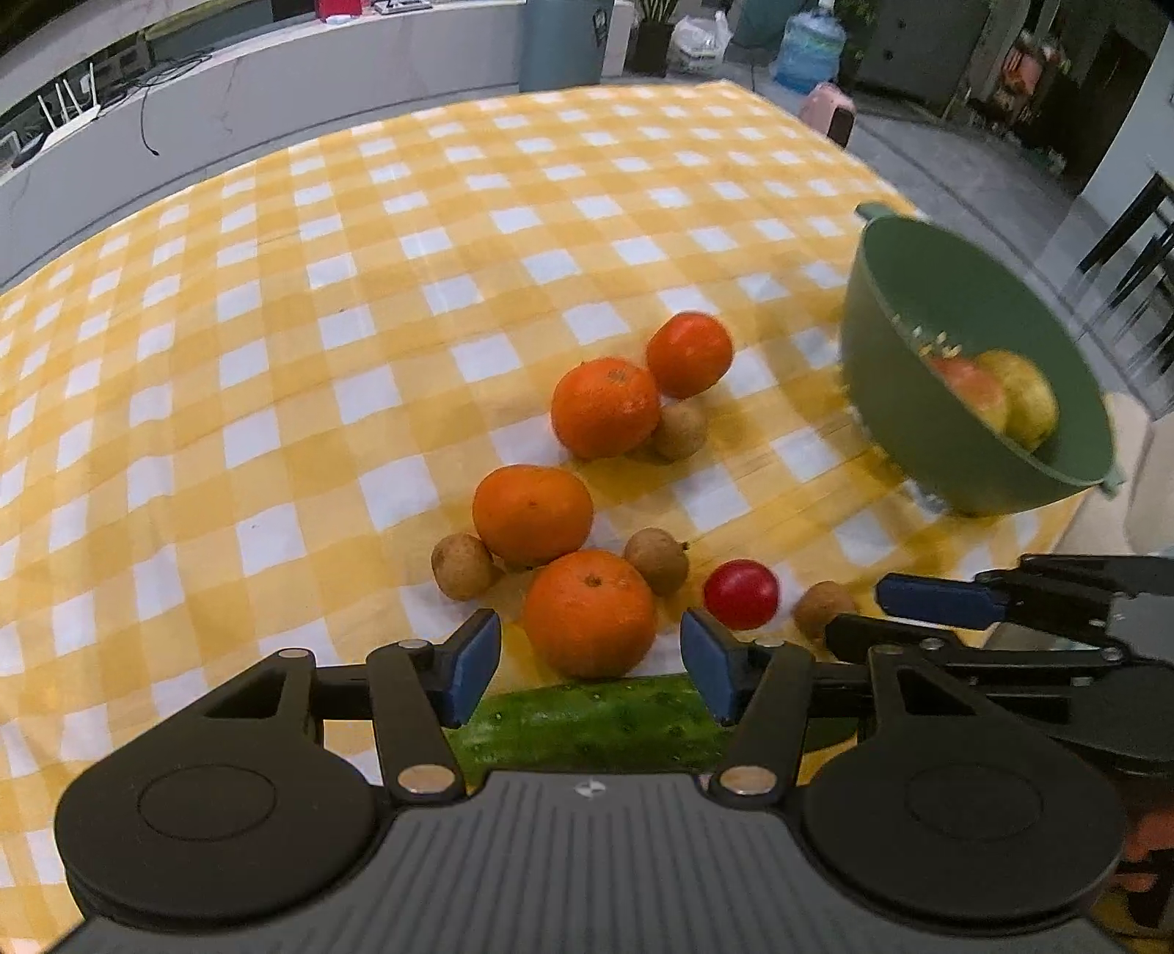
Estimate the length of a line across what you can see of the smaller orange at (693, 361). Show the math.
True span ≈ 3.7 cm
Edges: (671, 318), (707, 388)
Span in pixels = √((707 − 671)² + (388 − 318)²) = 79 px
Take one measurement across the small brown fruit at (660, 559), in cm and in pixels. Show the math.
True span ≈ 2.7 cm
Edges: (637, 531), (682, 585)
Span in pixels = √((682 − 637)² + (585 − 531)²) = 70 px
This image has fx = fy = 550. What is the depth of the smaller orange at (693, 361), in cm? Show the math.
Distance from the camera = focal length × true span / span in pixels = 550 × 3.7 / 79 = 25.8 cm
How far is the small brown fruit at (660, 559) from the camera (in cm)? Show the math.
Distance from the camera = focal length × true span / span in pixels = 550 × 2.7 / 70 = 21.2 cm
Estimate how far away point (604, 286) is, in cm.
30.7
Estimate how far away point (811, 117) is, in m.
1.323
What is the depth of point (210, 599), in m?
0.188
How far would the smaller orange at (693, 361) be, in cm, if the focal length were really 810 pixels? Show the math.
Distance from the camera = focal length × true span / span in pixels = 810 × 3.7 / 79 = 37.9 cm
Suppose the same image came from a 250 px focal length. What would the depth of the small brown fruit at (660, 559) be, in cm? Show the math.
Distance from the camera = focal length × true span / span in pixels = 250 × 2.7 / 70 = 9.6 cm
